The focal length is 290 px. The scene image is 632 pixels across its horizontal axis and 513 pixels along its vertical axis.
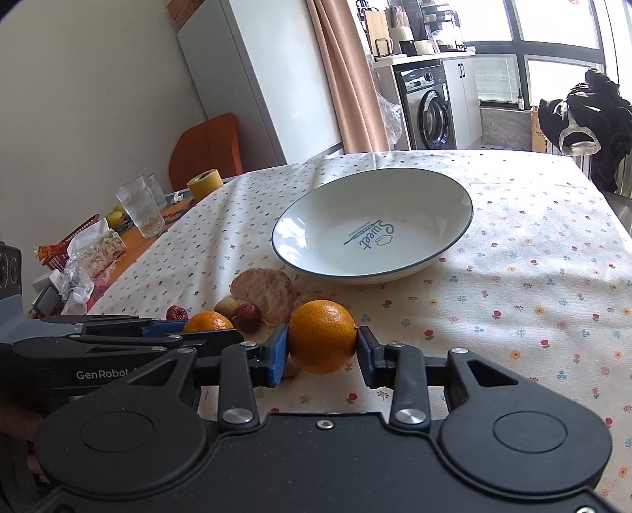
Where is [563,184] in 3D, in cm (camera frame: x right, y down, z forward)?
(32.5, -10.4, 29.4)

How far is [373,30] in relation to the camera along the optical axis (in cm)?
129.6

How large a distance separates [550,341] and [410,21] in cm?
296.6

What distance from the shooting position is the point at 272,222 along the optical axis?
1.367 ft

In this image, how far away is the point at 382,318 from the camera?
0.226m

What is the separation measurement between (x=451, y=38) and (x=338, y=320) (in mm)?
2869

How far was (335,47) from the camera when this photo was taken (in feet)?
3.363

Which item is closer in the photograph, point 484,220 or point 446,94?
point 484,220

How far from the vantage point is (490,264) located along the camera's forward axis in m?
0.234

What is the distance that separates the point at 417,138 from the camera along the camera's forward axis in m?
1.621

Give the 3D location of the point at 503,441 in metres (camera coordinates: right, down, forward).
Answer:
(0.035, 0.036, 0.042)

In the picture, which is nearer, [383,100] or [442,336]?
[442,336]

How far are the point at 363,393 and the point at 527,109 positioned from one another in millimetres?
2803

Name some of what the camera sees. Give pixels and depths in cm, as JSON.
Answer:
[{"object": "empty white plate", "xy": [435, 205], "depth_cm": 30.5}]

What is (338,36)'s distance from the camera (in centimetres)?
101.3

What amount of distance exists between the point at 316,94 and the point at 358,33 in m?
0.379

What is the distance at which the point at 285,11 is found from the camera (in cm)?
86.9
